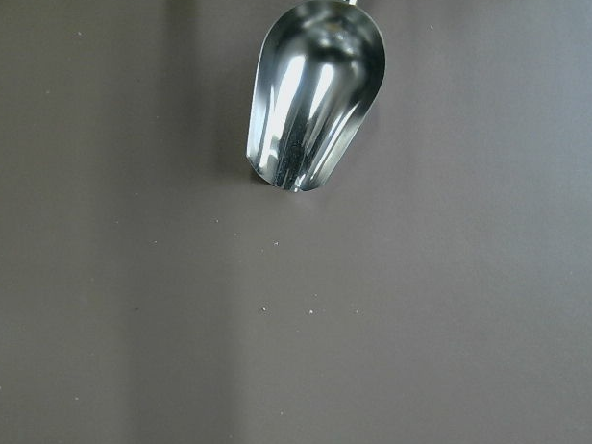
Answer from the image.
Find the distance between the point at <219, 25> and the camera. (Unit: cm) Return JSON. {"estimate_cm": 38.0}
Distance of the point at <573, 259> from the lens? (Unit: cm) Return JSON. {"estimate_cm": 37.3}
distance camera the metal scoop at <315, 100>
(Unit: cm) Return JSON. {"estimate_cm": 35.3}
